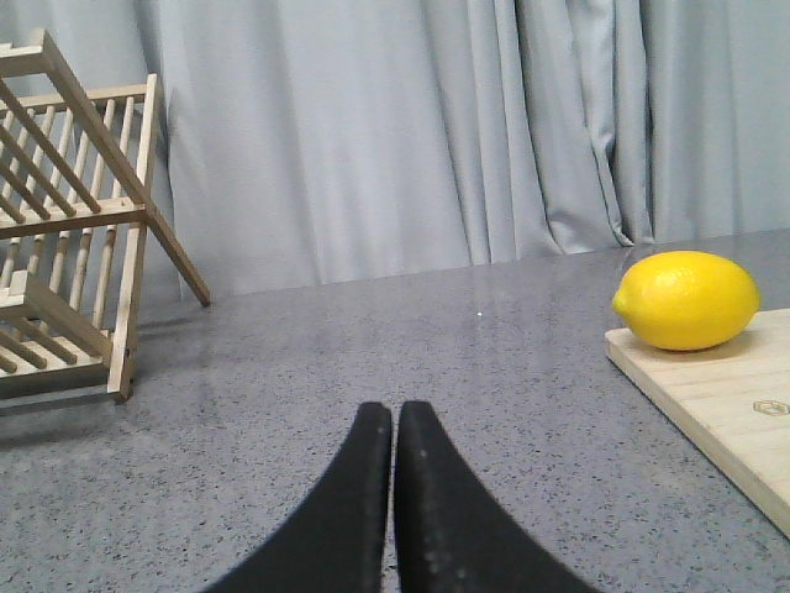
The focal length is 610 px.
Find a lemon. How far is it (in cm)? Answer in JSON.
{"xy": [686, 299], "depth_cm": 37.1}
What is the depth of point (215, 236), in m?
0.77
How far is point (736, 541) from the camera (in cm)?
25.5
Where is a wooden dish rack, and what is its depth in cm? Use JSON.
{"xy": [67, 235], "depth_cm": 57.3}
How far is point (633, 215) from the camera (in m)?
0.77
